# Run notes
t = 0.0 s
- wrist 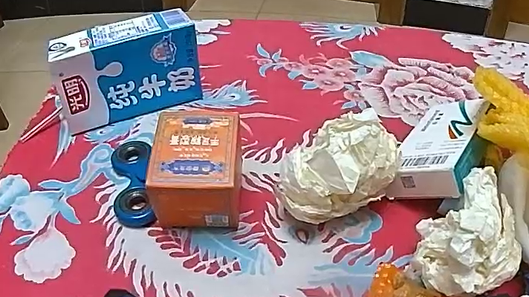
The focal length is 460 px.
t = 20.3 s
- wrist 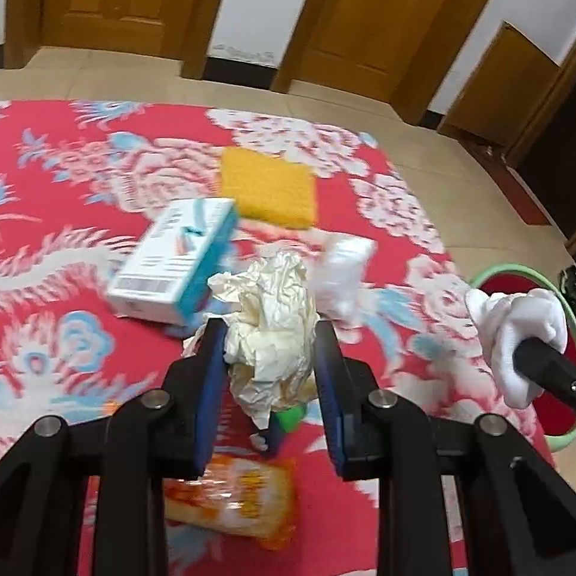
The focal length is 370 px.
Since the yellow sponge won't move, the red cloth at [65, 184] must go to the right in the image to meet it.
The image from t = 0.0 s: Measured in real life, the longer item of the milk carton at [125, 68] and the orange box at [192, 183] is the milk carton.
